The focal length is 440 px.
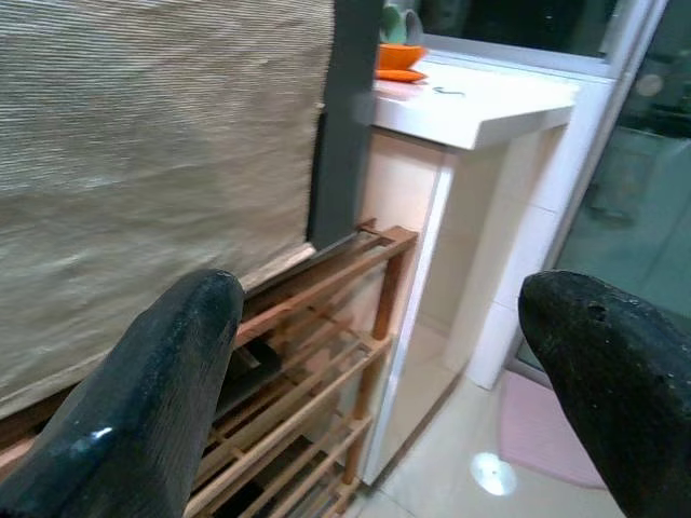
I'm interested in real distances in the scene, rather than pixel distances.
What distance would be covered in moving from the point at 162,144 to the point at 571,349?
0.242 metres

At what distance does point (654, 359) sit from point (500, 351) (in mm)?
1128

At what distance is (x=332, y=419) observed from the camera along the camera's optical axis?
751mm

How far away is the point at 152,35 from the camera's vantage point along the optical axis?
0.228 metres

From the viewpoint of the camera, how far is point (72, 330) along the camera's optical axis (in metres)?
0.249

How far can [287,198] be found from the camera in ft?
1.204

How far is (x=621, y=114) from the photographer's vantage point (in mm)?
949

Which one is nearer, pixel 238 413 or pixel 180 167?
pixel 180 167

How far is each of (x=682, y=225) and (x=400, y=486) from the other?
2.761 feet

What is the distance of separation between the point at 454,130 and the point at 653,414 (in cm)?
47.9

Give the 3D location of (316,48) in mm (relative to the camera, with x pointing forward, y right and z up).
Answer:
(326, -19, 153)

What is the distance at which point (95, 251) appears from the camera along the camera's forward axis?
24.4 centimetres

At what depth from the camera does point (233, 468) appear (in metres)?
0.447

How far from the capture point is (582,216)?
3.456 ft

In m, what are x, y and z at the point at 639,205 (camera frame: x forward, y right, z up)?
(0.993, 0.678, 0.110)

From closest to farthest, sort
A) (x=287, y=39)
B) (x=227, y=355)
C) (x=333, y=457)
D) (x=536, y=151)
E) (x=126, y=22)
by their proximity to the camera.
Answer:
(x=227, y=355) < (x=126, y=22) < (x=287, y=39) < (x=333, y=457) < (x=536, y=151)

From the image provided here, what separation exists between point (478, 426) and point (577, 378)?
107.3cm

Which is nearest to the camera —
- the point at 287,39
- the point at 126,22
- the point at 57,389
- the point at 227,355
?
the point at 227,355

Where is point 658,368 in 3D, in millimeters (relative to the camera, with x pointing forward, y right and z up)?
(63, 45, -17)

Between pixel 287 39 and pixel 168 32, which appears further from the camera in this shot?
pixel 287 39

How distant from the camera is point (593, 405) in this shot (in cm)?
7.6

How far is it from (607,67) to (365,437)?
86.1 centimetres

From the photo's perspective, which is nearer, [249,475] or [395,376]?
[249,475]
